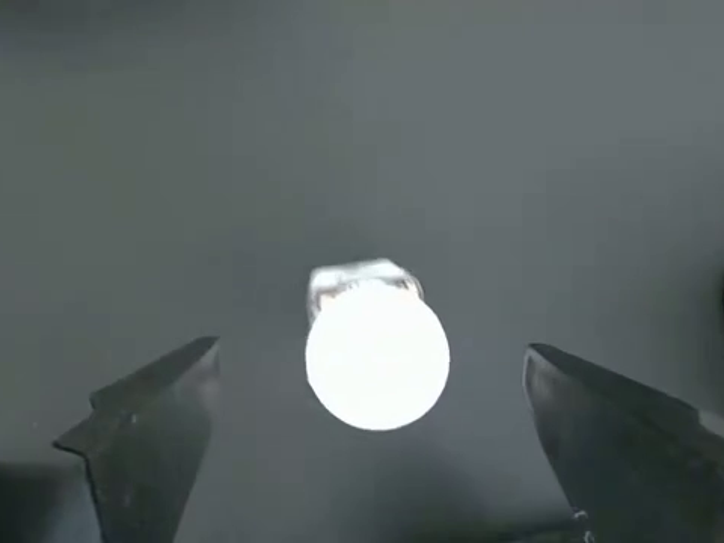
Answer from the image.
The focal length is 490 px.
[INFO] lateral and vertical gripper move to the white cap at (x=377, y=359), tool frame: right 0.004m; down 0.022m
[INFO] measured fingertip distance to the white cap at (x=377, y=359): 0.043m
